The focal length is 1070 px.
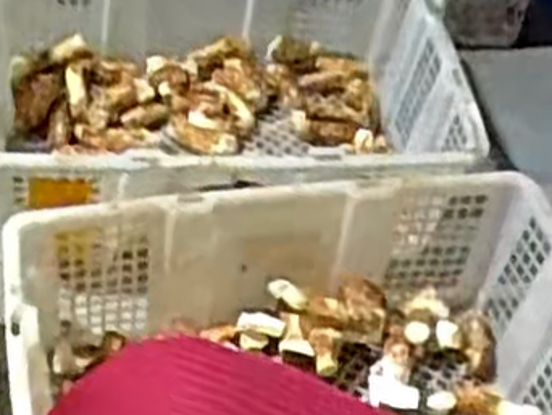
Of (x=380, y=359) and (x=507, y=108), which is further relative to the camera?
(x=507, y=108)

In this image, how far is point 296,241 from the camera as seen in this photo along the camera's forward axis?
3.065 feet

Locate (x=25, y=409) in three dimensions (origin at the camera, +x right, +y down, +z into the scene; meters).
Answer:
(-0.177, 0.142, 0.745)

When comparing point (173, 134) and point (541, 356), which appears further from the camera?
point (173, 134)

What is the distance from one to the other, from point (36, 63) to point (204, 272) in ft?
1.191

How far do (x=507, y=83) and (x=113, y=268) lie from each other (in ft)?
1.982

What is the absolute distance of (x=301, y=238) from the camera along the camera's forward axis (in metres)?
0.933

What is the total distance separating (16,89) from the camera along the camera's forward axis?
1.152 m

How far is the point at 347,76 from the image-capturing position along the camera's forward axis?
1.213m

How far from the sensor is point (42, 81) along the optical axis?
1.121 m

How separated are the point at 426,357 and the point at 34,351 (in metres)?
0.370

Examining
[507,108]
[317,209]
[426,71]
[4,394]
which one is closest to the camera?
[4,394]

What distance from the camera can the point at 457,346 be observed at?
3.169ft

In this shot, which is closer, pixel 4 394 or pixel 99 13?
pixel 4 394

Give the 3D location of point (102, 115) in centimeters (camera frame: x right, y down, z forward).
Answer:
(-18.6, -9.8, 113.8)

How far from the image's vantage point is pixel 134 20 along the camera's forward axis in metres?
1.260

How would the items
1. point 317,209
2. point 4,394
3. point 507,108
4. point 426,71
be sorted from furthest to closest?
point 507,108 > point 426,71 > point 317,209 > point 4,394

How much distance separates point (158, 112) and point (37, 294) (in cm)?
29.3

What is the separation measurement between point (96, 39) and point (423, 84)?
0.372m

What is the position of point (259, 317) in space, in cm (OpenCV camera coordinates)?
(-1.5, 9.9, 95.8)

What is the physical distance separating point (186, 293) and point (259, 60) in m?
0.365

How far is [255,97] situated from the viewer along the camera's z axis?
115.8cm

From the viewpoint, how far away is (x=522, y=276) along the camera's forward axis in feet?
3.177
